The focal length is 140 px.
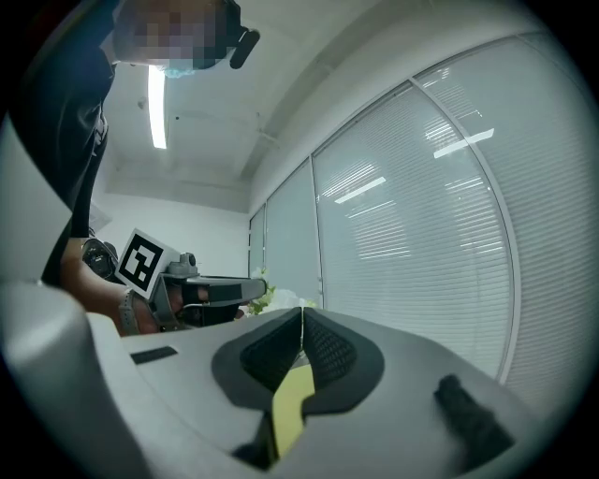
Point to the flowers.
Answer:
(272, 298)

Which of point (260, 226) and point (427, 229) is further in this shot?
point (260, 226)

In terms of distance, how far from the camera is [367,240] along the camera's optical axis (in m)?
0.796

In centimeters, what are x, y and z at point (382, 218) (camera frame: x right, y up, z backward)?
(45.6, 11.2, -72.9)

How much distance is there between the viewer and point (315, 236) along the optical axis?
1160mm

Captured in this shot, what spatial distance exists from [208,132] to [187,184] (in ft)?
3.838

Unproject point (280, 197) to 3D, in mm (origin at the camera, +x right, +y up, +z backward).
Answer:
(-281, 534, -1811)

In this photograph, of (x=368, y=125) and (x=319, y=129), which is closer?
(x=368, y=125)

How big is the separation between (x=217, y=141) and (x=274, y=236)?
2.164m

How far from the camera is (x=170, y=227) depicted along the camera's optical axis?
6.799ft

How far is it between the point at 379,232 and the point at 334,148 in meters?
0.849

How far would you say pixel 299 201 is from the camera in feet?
4.703

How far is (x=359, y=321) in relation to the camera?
81 mm

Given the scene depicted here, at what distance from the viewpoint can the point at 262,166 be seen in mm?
2626

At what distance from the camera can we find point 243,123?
1859 millimetres

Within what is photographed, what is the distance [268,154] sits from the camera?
8.087 feet

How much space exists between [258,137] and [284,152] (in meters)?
0.747

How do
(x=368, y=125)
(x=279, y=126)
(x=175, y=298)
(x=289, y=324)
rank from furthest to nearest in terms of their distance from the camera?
(x=279, y=126)
(x=368, y=125)
(x=175, y=298)
(x=289, y=324)
